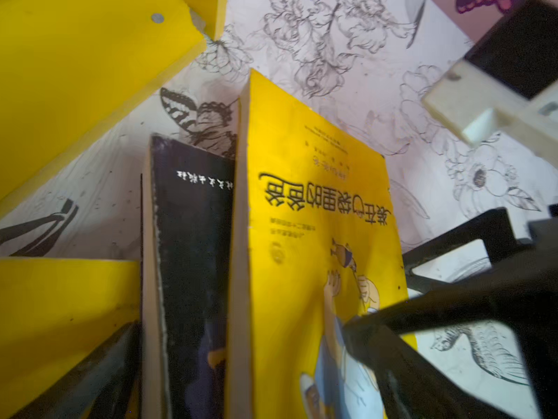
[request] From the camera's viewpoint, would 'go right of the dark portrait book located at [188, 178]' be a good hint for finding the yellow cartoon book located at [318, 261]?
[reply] yes
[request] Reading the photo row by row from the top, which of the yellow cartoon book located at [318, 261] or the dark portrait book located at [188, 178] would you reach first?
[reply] the dark portrait book
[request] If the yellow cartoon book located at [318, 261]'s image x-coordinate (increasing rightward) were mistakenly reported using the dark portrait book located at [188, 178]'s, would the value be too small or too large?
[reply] too small
